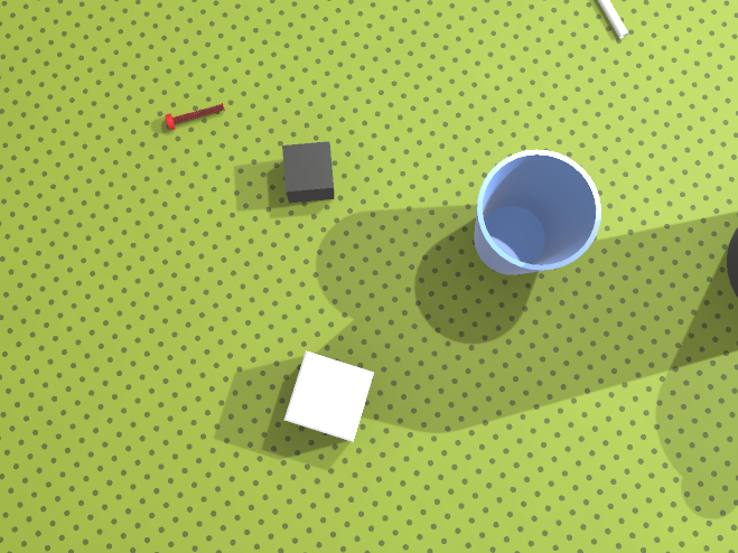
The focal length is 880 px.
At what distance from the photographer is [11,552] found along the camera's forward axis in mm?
568

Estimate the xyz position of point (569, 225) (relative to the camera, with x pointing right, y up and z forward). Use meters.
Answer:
(0.126, 0.032, 0.561)

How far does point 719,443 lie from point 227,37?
435mm

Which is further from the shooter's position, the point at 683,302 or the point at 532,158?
the point at 683,302

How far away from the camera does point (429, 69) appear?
0.624 metres

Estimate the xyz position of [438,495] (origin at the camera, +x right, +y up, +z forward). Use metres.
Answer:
(0.045, -0.143, 0.581)

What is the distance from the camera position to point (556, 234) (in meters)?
0.584

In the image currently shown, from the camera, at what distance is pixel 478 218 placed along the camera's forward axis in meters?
0.518

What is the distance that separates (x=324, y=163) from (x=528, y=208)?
0.143 metres

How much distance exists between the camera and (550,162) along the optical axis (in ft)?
1.749

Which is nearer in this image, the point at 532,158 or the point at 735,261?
the point at 532,158

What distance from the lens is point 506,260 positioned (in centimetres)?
51.6

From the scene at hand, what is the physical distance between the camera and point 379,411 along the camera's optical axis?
1.928 ft

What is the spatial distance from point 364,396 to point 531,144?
0.705ft

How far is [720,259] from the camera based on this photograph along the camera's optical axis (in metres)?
0.609

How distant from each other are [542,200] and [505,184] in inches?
1.41
